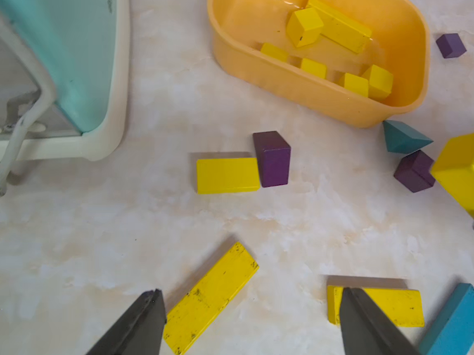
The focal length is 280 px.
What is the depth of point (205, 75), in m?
0.317
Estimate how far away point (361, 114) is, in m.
0.295
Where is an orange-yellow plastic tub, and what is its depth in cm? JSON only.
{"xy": [302, 98], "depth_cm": 30.5}
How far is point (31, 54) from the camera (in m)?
0.134
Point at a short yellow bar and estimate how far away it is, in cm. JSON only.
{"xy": [227, 175], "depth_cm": 26.8}
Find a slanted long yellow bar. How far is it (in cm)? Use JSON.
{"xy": [211, 299], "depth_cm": 23.0}
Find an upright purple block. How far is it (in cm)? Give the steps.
Location: (272, 159)
Edge pixels: (270, 131), (278, 185)
Apparent size = √((278 − 270)² + (185 − 131)²) = 55 px
Actual size ≈ 5.4 cm
Distance from the camera = focal length × actual size ÷ apparent size = 280 × 5.4 ÷ 55 = 27.5 cm
